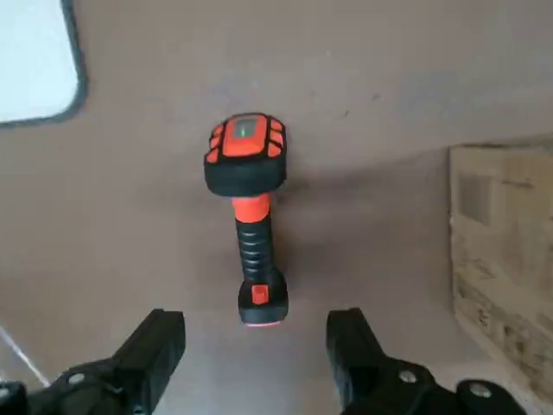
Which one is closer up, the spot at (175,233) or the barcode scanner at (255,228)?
The barcode scanner at (255,228)
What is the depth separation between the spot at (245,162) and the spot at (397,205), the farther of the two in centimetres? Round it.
10 centimeters
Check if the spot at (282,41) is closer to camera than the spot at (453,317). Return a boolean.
True
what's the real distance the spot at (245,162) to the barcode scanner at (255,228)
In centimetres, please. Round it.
6 centimeters
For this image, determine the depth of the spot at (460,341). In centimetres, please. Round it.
39 centimeters
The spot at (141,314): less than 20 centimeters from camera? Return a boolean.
False
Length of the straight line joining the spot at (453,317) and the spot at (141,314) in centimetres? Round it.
36 centimeters
